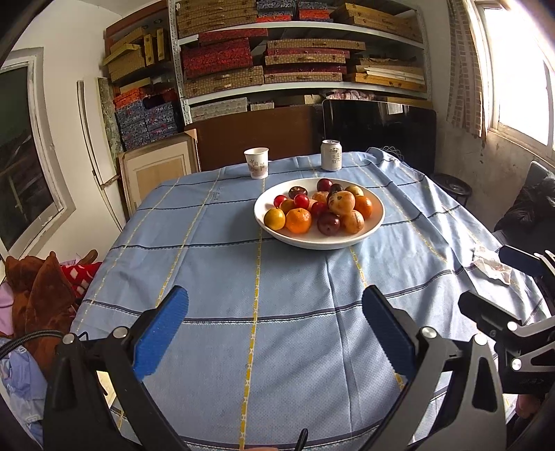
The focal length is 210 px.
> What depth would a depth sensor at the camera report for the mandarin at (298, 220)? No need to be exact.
That's 0.36 metres.
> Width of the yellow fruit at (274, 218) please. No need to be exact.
My estimate is 0.04 metres.
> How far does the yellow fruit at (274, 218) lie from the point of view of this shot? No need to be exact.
Approximately 0.35 metres.
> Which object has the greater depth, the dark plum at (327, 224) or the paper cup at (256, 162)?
the paper cup
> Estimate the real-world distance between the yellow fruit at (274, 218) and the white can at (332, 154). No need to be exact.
roughly 0.36 metres
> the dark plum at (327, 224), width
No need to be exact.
0.04 metres or so.
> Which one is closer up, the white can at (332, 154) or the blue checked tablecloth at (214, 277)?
Should be the blue checked tablecloth.
